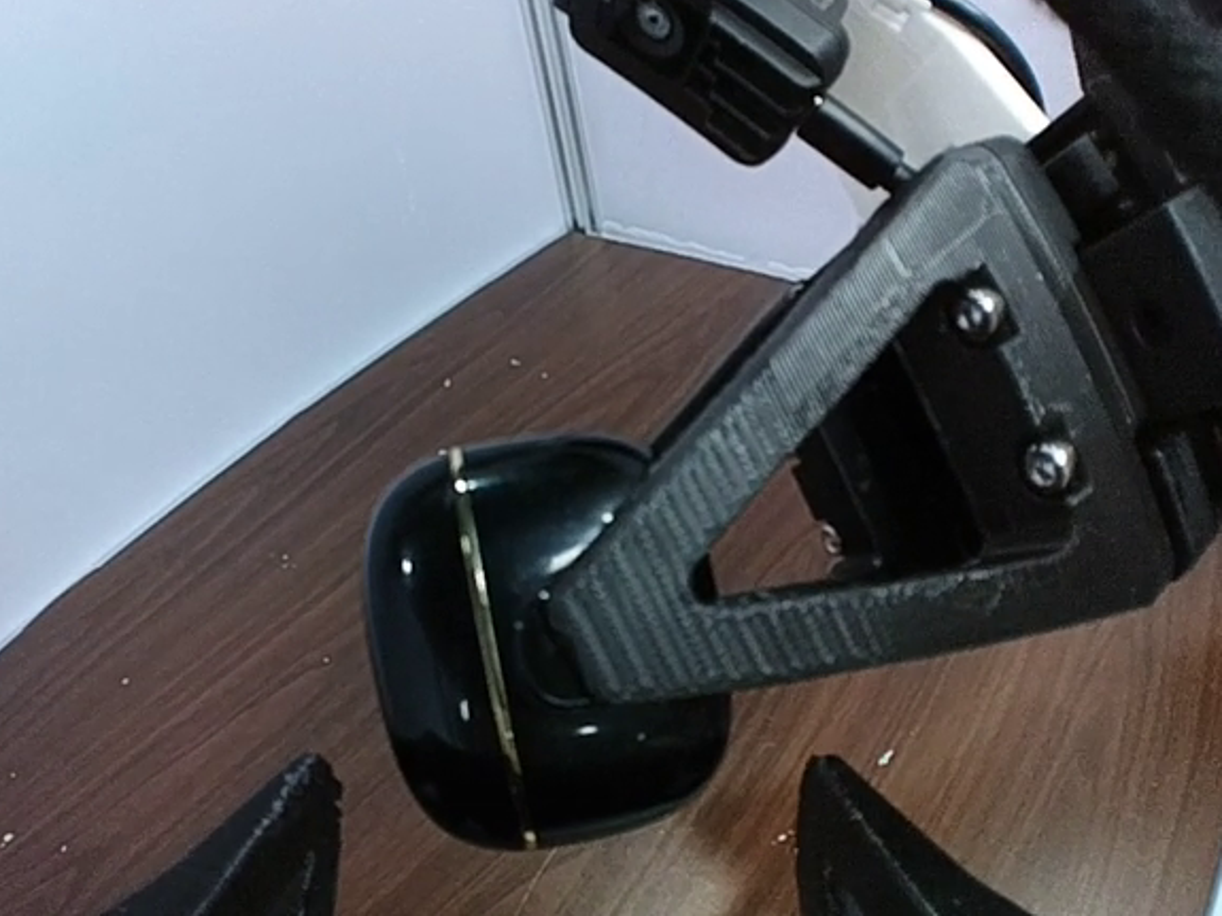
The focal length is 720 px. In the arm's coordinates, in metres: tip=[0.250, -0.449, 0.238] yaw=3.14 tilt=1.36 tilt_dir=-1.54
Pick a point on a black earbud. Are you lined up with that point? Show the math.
Black earbud: pixel (515, 761)
Going straight down, the gripper lands at: (567, 798)
Error right in the picture ≈ -0.004 m
Error up in the picture ≈ -0.003 m
Picture right, in the arm's axes = (cos(yaw), sin(yaw)) = (cos(3.14), sin(3.14)) = (-1.000, 0.002)
Picture up, in the arm's axes = (-sin(yaw), cos(yaw)) = (-0.002, -1.000)
Move = error right × picture right + error up × picture up = -0.004 × (-1.000, 0.002) + (-0.003) × (-0.002, -1.000) = (0.004, 0.003) m
Target = tip + move = (0.250, -0.449) + (0.004, 0.003) = (0.254, -0.446) m
Length of the move = √(0.004² + 0.003²) = 0.005 m
Lined up (within 0.02 m)? 0.005 < 0.02, so yes
